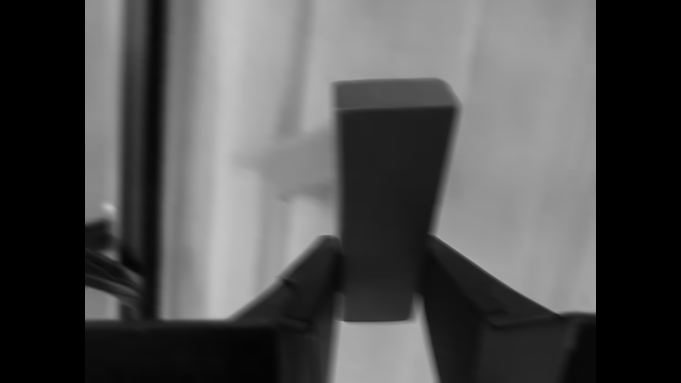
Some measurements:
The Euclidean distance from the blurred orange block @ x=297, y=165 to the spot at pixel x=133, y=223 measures 132 mm.
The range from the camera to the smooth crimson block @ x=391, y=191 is 80 mm.
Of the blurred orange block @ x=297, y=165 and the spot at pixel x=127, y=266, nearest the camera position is the blurred orange block @ x=297, y=165.
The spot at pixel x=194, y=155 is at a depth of 224 mm.
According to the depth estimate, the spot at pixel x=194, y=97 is 219 mm from the camera.
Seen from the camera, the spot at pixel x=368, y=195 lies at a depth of 81 mm.
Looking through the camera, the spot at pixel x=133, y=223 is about 229 mm away.
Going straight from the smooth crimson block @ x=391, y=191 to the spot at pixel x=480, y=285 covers 28 mm.
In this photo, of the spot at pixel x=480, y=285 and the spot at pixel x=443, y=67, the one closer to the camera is the spot at pixel x=480, y=285.
